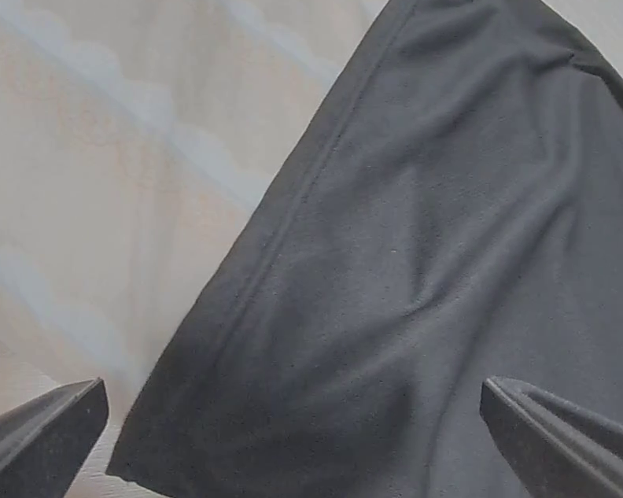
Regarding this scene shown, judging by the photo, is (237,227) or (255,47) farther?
(255,47)

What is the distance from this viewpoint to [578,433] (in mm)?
65

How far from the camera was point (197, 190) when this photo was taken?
0.455 ft

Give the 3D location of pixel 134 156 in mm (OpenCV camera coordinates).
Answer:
(-62, -31, 132)

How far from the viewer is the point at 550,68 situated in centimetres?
27.7

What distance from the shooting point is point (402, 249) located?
0.527ft

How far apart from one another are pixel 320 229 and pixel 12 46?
0.458 ft

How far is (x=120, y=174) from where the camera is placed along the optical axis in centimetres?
12.9

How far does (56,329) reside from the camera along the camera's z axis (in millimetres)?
118

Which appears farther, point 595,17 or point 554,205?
point 595,17

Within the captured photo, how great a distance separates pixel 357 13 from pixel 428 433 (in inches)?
8.21

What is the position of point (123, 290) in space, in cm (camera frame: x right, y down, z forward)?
(-6.0, 1.4, 12.4)

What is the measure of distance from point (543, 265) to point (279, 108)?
6.00 inches

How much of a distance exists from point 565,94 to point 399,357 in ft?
0.858

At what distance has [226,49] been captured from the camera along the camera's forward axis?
15.9 centimetres

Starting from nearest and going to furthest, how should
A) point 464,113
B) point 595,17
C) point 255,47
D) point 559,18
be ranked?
point 255,47
point 464,113
point 559,18
point 595,17

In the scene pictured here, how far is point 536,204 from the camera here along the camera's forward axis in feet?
0.668

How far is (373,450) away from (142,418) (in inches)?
3.08

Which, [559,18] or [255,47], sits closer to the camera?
[255,47]

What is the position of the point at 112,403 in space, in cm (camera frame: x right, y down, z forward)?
(-6.5, 5.3, 12.4)

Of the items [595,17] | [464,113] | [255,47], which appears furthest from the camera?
[595,17]

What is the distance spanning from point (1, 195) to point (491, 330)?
7.65 inches

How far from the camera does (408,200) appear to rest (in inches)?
6.66
